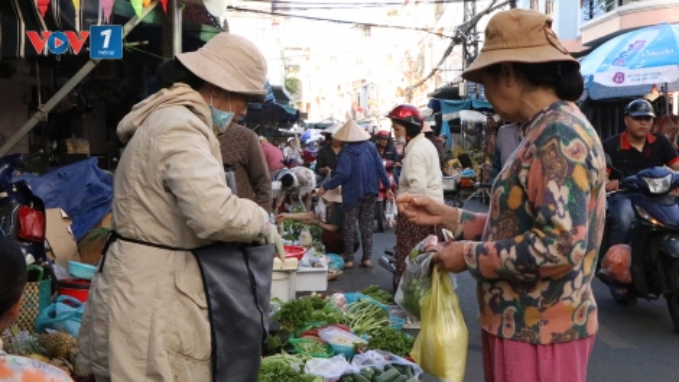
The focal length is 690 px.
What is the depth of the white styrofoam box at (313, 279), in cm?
689.5
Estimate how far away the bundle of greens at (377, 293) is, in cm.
712.5
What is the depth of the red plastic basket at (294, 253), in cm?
751.6
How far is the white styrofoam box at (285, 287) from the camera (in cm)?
626.8
